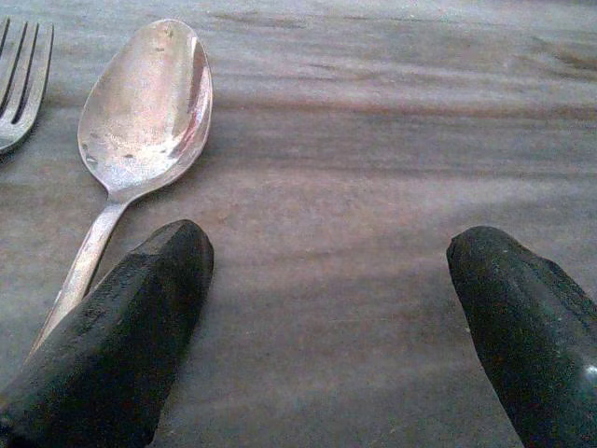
I need to know if point <416, 164> is closer than 3 inches to the camera.
A) Yes
B) No
B
Please determine whether point <185, 168> is closer to the camera than point <406, 14>.
A) No
B) Yes
B
Checking: how far is point <396, 314> from my camera right now?
A) 3 inches
B) 4 inches
B
Where along the depth axis is point <51, 163>, counting from the camera?
A) 5 inches
B) 2 inches
C) 7 inches
D) 3 inches
A
Which of these two is further from the camera: point <284, 58>, point <298, 407>?
A) point <284, 58>
B) point <298, 407>
A
What's the straight distance from point <396, 314> over to point <406, 14>?
A) 8 inches
B) 14 inches
C) 25 inches
D) 4 inches
A
